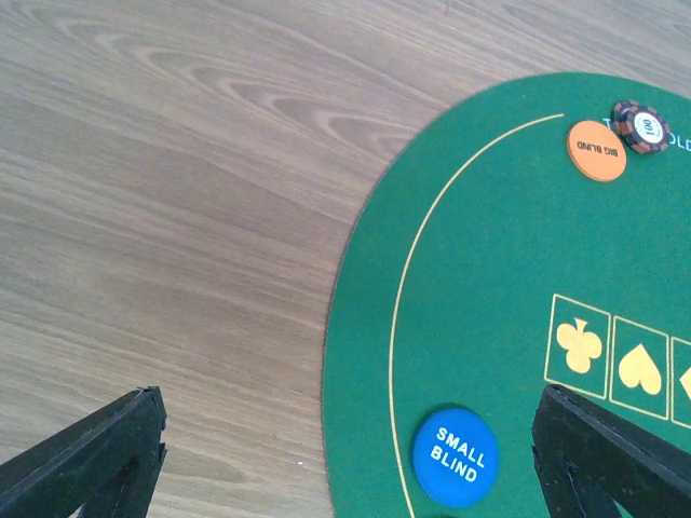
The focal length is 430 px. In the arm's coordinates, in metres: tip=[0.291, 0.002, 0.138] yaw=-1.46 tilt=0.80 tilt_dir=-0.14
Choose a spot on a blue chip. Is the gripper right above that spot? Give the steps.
Blue chip: at (455, 448)
Spot straight below the gripper: (284, 411)
Offset right in the image ≈ 0.089 m
Offset up in the image ≈ -0.020 m
Image right, in the arm's axes = (cos(yaw), sin(yaw)) = (cos(-1.46), sin(-1.46)) = (0.111, -0.994)
Image up, in the arm's axes = (-sin(yaw), cos(yaw)) = (0.994, 0.111)
Move = offset right * image right + offset up * image up = 0.089 * (0.111, -0.994) + (-0.020) * (0.994, 0.111) = (-0.010, -0.091) m
Target = tip + move = (0.291, 0.002) + (-0.010, -0.091) = (0.281, -0.089) m
Length of the move = sqrt((-0.010)^2 + (-0.091)^2) = 0.092 m
Lined up (within 0.02 m)? 0.092 >= 0.02, so no
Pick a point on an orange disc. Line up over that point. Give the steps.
Orange disc: at (596, 148)
Spot straight below the gripper: (284, 411)
Offset right in the image ≈ 0.219 m
Offset up in the image ≈ 0.179 m
Image right, in the arm's axes = (cos(yaw), sin(yaw)) = (cos(-1.46), sin(-1.46)) = (0.111, -0.994)
Image up, in the arm's axes = (-sin(yaw), cos(yaw)) = (0.994, 0.111)
Move = offset right * image right + offset up * image up = 0.219 * (0.111, -0.994) + 0.179 * (0.994, 0.111) = (0.202, -0.198) m
Target = tip + move = (0.291, 0.002) + (0.202, -0.198) = (0.493, -0.196) m
Length of the move = sqrt(0.202^2 + (-0.198)^2) = 0.283 m
Lined up before the move (within 0.02 m)? 0.283 >= 0.02, so no
